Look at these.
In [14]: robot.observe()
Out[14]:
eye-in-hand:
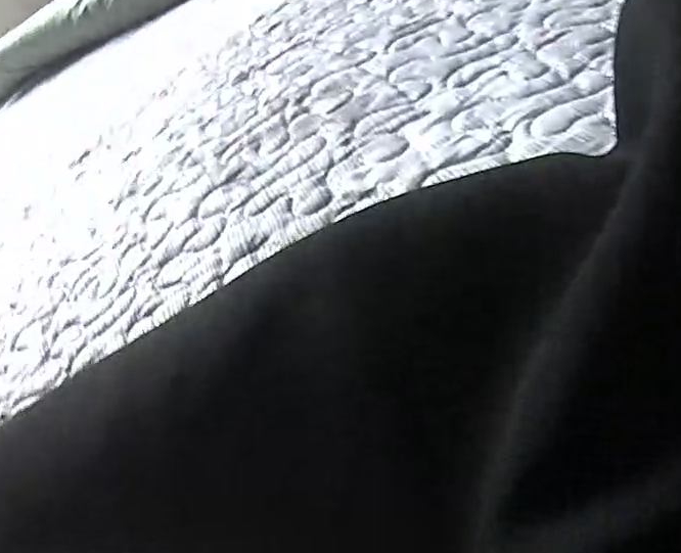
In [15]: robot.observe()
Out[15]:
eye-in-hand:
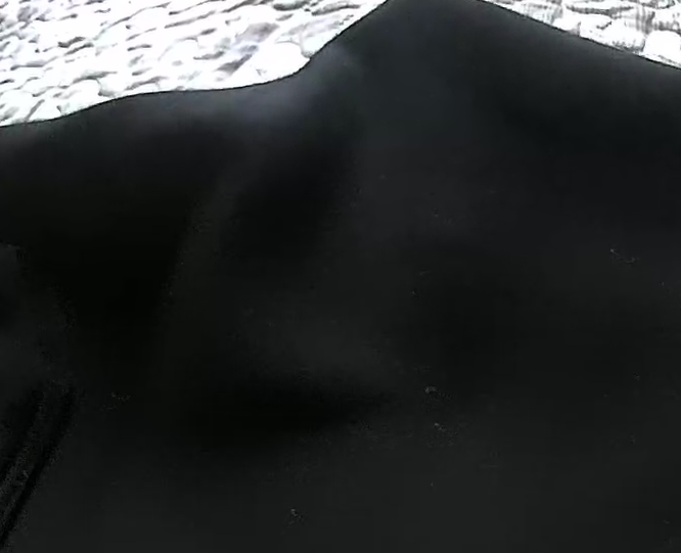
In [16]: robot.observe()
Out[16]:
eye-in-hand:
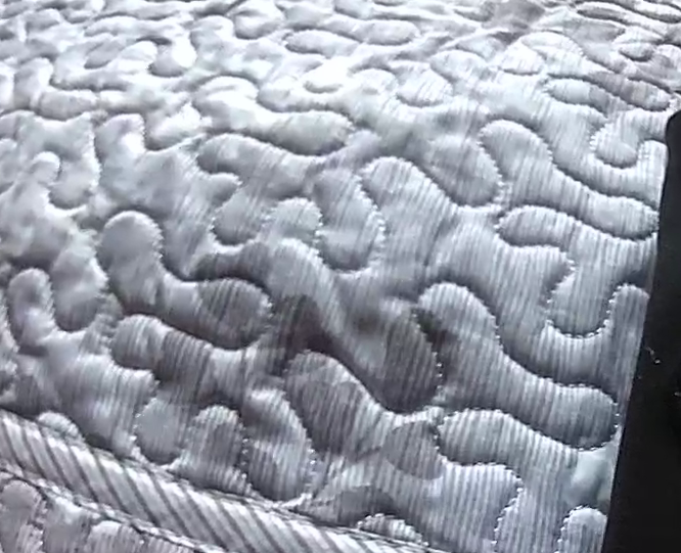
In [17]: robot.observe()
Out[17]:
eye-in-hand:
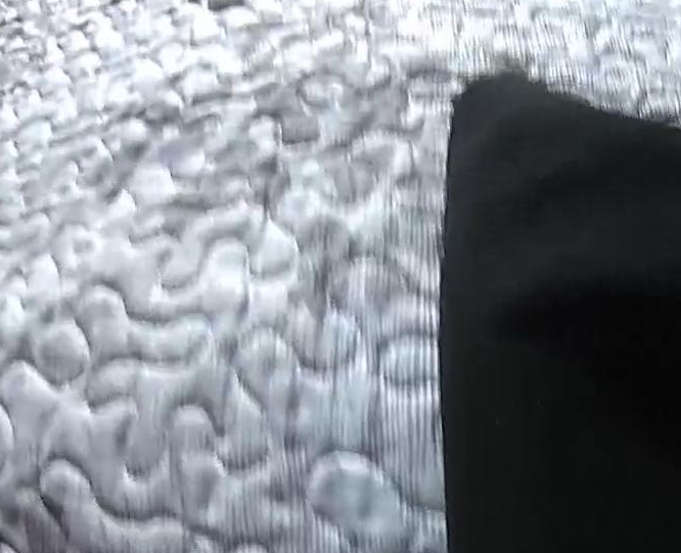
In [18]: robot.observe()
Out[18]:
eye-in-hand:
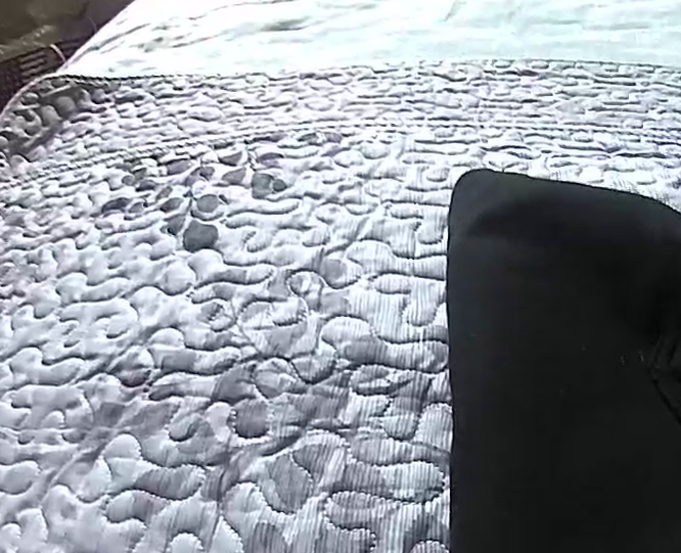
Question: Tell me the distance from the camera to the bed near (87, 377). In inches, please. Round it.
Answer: 13 inches

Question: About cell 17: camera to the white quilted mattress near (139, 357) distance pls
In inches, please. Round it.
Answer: 8 inches

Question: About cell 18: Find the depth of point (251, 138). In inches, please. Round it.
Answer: 19 inches

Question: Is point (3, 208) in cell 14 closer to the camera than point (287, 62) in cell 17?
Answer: nope

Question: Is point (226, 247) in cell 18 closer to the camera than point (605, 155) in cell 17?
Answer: nope

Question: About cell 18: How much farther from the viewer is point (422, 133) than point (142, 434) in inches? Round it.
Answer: 7 inches

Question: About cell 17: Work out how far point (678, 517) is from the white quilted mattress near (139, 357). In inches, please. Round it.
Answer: 7 inches

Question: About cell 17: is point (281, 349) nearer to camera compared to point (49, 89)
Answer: yep

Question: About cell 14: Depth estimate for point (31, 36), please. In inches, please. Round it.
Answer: 43 inches

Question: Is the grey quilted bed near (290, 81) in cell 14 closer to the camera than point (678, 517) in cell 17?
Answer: nope

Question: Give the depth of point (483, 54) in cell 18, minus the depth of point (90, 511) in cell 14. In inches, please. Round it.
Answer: 17 inches

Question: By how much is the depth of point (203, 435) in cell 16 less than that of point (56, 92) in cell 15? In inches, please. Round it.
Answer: 5 inches

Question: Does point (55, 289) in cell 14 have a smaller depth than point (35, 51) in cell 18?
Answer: yep

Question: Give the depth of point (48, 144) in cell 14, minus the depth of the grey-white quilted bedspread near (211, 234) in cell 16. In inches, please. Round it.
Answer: 21 inches

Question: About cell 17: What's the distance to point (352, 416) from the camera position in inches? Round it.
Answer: 7 inches

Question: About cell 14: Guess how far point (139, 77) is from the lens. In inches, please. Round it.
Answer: 28 inches

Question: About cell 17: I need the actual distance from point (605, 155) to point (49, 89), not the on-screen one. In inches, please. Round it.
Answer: 13 inches

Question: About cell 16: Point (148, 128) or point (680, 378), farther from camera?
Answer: point (148, 128)

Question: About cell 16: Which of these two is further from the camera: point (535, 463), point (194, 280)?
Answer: point (194, 280)

